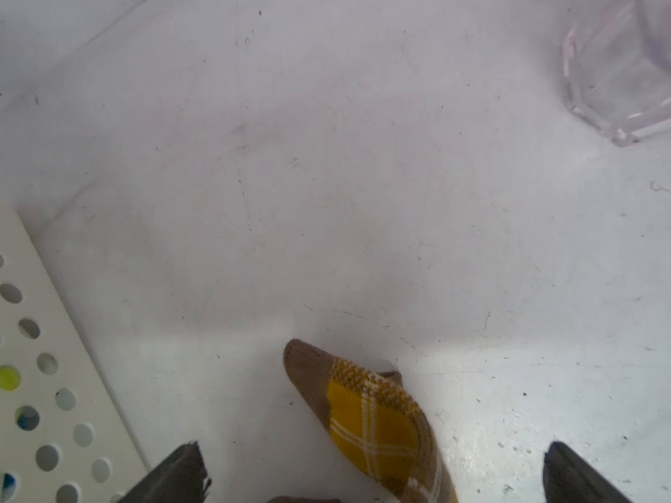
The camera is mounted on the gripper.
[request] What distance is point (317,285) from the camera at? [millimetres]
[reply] 154 millimetres
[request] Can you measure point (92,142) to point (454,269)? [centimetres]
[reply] 16.5 centimetres
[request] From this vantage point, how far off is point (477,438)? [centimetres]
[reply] 15.0 centimetres
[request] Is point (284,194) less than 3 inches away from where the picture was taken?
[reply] nope
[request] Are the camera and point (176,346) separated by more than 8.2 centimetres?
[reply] yep
